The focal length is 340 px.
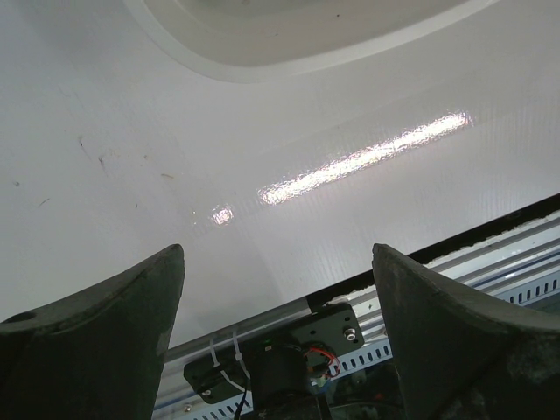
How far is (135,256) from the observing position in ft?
1.00

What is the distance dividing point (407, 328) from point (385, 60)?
21.8 centimetres

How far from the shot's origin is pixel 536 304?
42.1 cm

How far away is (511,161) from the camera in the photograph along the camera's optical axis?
1.051 feet

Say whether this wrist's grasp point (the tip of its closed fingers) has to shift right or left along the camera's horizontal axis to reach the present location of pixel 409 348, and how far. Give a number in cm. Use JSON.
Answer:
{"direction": "right", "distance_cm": 4.3}

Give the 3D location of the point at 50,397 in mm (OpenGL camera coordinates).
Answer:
(-45, -36, -66)

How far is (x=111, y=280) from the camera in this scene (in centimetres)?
10.2

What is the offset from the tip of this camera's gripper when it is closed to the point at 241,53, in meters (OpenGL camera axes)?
(-0.020, 0.102, -0.032)

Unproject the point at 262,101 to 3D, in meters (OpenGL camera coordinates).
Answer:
(-0.015, 0.083, -0.259)

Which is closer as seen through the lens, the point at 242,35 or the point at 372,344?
the point at 242,35

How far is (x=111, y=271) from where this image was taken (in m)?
0.31

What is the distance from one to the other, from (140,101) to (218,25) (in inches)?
3.04

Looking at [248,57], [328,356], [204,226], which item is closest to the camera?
[248,57]

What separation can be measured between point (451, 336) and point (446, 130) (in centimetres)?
25.8

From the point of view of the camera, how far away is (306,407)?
0.28 m

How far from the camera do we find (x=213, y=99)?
25.2 cm

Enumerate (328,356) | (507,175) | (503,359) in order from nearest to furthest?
(503,359) < (507,175) < (328,356)

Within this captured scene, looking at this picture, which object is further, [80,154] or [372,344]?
[372,344]

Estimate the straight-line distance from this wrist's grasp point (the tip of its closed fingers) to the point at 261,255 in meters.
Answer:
0.18

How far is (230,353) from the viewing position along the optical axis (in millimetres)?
372

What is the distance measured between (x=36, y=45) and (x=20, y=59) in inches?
0.59

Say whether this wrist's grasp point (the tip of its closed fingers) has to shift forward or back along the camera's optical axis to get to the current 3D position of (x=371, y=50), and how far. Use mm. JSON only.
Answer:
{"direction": "forward", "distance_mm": 30}

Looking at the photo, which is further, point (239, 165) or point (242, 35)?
point (239, 165)

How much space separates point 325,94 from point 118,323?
22.5 cm

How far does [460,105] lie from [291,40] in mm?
165

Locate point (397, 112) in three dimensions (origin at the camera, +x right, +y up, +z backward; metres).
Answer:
(0.095, 0.081, -0.280)

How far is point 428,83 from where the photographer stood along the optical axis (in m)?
0.27
